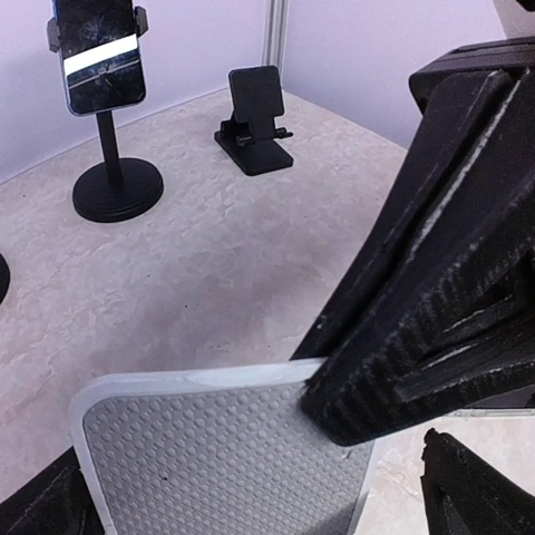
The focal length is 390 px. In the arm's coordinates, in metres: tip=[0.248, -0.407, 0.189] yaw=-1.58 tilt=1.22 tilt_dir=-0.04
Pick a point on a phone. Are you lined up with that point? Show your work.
Phone: at (99, 55)
Where the gripper would land if lowered straight down: (263, 462)
Gap right in the picture ≈ -0.134 m
Gap up in the picture ≈ 0.298 m
Picture right, in the arm's axes = (cos(yaw), sin(yaw)) = (cos(-1.58), sin(-1.58)) = (-0.009, -1.000)
Picture up, in the arm's axes = (-sin(yaw), cos(yaw)) = (1.000, -0.009)
Move = gap right × picture right + gap up × picture up = -0.134 × (-0.009, -1.000) + 0.298 × (1.000, -0.009) = (0.299, 0.131) m
Target = tip + move = (0.248, -0.407) + (0.299, 0.131) = (0.547, -0.276) m
Distance to move = √(0.299² + 0.131²) = 0.326 m
Lined up (within 0.02 m)? 0.326 ≥ 0.02, so no
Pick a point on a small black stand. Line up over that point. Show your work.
Small black stand: at (246, 136)
Where the gripper would land if lowered straight down: (263, 462)
Gap right in the picture ≈ -0.004 m
Gap up in the picture ≈ 0.420 m
Picture right, in the arm's axes = (cos(yaw), sin(yaw)) = (cos(-1.58), sin(-1.58)) = (-0.009, -1.000)
Picture up, in the arm's axes = (-sin(yaw), cos(yaw)) = (1.000, -0.009)
Move = gap right × picture right + gap up × picture up = -0.004 × (-0.009, -1.000) + 0.420 × (1.000, -0.009) = (0.420, 0.000) m
Target = tip + move = (0.248, -0.407) + (0.420, 0.000) = (0.668, -0.407) m
Distance to move = √(0.420² + 0.000²) = 0.420 m
Already lined up (within 0.02 m)? 0.420 ≥ 0.02, so no
